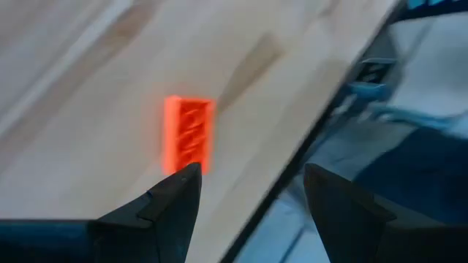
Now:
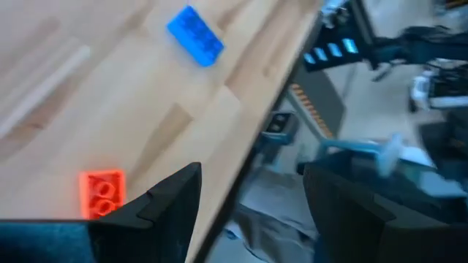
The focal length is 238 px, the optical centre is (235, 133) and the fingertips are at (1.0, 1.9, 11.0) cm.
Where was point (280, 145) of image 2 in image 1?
[368, 102]
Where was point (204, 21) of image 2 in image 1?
out of view
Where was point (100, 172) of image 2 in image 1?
[189, 99]
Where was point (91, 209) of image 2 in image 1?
[177, 138]
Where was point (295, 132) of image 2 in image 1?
[396, 86]
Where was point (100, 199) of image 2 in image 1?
[185, 130]
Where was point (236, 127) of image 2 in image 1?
[323, 71]
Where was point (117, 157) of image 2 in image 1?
[202, 86]
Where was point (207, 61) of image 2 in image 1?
out of view
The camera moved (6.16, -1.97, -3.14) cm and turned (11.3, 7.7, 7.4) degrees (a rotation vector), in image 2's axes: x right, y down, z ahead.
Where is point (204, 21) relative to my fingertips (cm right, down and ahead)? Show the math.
Match in image 1: out of view, so can't triangulate
Depth by eye ≈ 28.9 cm
Right of the camera ≈ -3.8 cm
Down from the camera ≈ -13.8 cm
From the fingertips = (right, down, depth) - fingertips = (-3.8, -13.8, 28.9) - (1.0, 1.9, 11.0) = (-4.8, -15.7, 17.9) cm
Between the fingers? no
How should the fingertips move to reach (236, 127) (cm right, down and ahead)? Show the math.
Match in image 1: (323, 71)
Lens distortion: small
With the camera's turn undone = (323, 71) rotated by (-11.3, -7.7, -7.4) degrees = (281, 113)
Parallax in x = 281 - 236 = 45 px
Pixels from centre = 281 - 235 = 46 px
Depth = (focal length * move right - pixels from centre * move ahead) / parallax = (238 * 6.16 - 46 * (-3.14)) / 45 = (1466.08 - (-144.44)) / 45 = 1610.52 / 45 = 35.8 cm
Right of the camera = (x - centre x) * depth / focal length = (236 - 235) * 35.8 / 238 = 0.2 cm
Down from the camera = (y - centre y) * depth / focal length = (127 - 133) * 35.8 / 238 = -0.9 cm
From the fingertips = (right, down, depth) - fingertips = (0.2, -0.9, 35.8) - (1.0, 1.9, 11.0) = (-0.8, -2.8, 24.8) cm
Between the fingers? no
